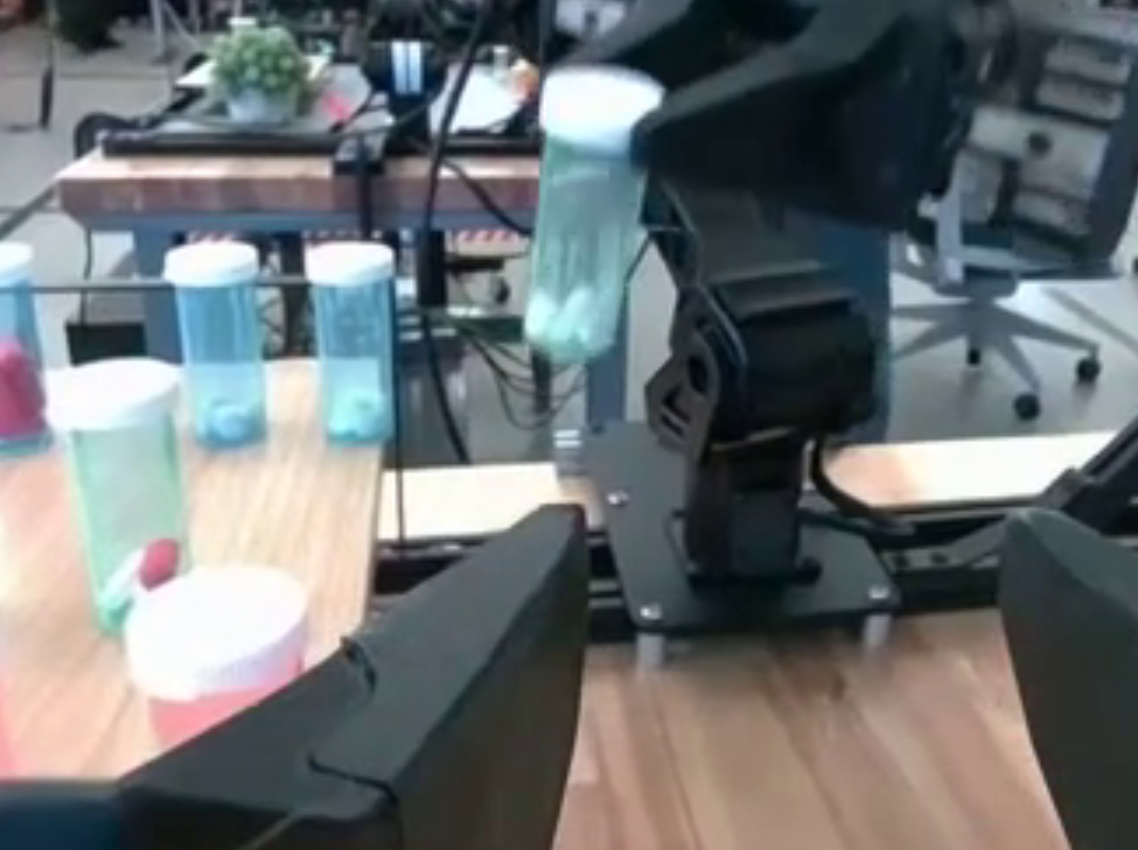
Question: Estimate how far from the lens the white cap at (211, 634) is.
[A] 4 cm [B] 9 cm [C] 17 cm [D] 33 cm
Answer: C

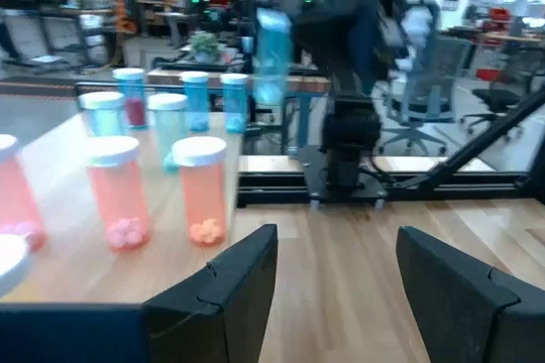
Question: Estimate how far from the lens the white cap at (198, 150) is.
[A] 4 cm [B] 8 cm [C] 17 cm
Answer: C

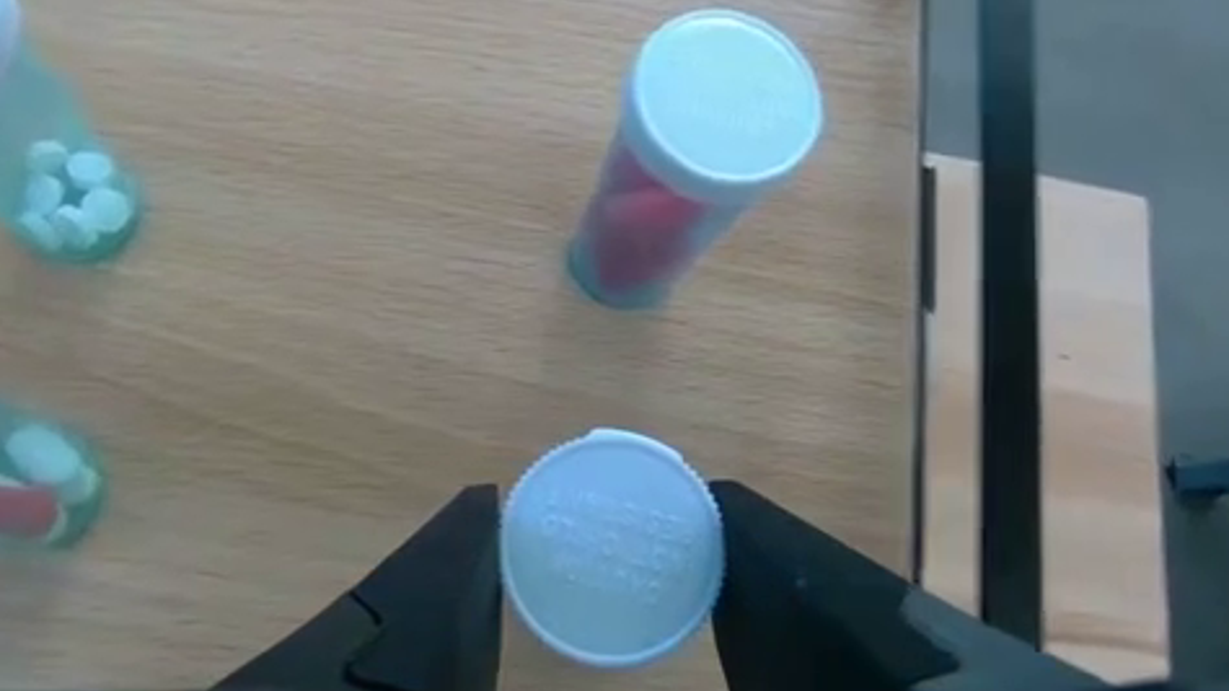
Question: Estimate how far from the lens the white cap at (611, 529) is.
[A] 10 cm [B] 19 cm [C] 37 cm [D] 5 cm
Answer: A

